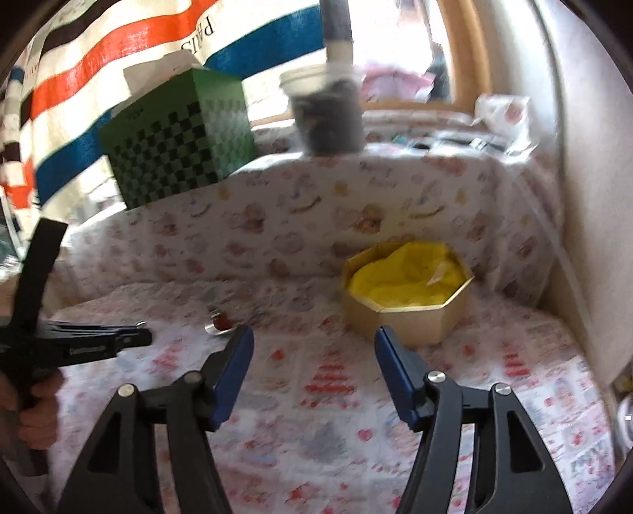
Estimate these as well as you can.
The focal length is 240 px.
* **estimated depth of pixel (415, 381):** 0.071 meters.
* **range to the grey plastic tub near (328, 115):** 0.212 meters.
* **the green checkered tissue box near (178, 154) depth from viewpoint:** 0.209 meters.
